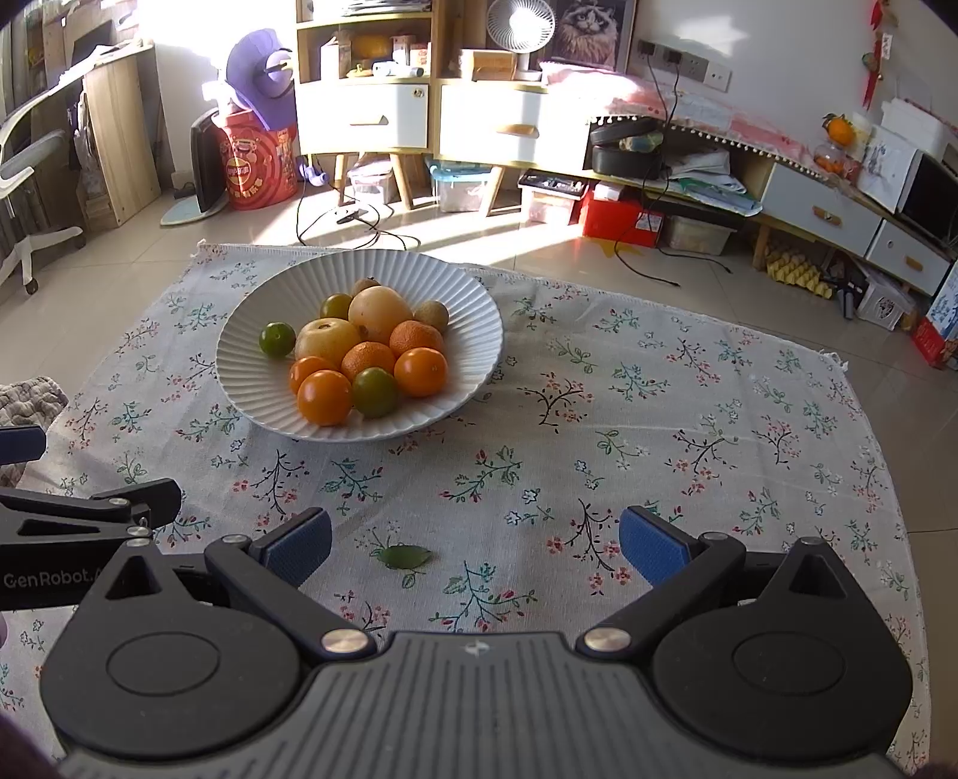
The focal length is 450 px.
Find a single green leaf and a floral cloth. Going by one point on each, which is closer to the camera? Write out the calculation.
Single green leaf: at (407, 555), depth ≈ 23.7 cm
Floral cloth: at (599, 419), depth ≈ 31.2 cm
Compare the depths: 23.7 < 31.2
Closer: single green leaf
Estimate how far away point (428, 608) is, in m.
0.218
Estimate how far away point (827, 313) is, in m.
1.073
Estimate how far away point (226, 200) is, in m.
1.211
